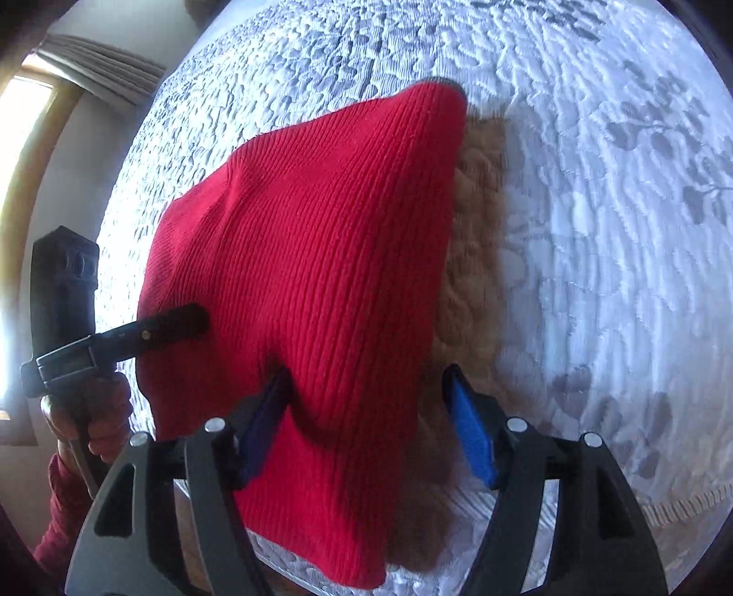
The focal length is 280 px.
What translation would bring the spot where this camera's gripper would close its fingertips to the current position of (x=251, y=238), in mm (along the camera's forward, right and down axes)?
(4, -60, -69)

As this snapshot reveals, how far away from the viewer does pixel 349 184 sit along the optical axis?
108 mm

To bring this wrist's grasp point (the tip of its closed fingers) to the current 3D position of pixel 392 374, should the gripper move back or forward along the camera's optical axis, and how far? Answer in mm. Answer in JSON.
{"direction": "back", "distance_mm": 25}

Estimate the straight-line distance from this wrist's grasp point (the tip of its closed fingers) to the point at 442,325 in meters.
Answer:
0.044

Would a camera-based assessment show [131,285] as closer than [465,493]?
No

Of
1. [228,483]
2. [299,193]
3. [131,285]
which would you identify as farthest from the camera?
[131,285]

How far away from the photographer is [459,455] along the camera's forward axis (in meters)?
0.121

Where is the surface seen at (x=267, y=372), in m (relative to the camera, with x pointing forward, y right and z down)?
(0.117, -0.044, 0.031)

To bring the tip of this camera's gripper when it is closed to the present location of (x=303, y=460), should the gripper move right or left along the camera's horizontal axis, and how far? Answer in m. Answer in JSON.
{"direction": "left", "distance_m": 0.029}

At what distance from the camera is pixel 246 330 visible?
0.126 metres

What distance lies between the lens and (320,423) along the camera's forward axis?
0.100 m

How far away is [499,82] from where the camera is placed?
142 millimetres

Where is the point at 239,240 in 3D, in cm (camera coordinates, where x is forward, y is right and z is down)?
(13.6, -6.7, -3.2)

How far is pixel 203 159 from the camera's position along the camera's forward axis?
263mm

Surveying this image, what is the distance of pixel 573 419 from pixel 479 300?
0.264 feet

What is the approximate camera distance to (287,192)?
0.435ft

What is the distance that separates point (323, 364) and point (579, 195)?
0.158 metres

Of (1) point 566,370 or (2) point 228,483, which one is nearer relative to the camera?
(2) point 228,483

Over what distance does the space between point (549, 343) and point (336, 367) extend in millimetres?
101

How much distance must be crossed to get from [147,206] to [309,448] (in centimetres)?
41.4

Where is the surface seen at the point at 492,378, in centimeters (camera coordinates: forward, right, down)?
(12.2, 6.0, 3.7)

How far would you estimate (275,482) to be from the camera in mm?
117

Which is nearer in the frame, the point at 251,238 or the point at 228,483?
the point at 228,483

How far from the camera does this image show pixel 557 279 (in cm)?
11.7

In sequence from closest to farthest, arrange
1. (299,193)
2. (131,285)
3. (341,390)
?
1. (341,390)
2. (299,193)
3. (131,285)

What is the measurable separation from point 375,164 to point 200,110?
391 mm

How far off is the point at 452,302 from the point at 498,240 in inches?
1.60
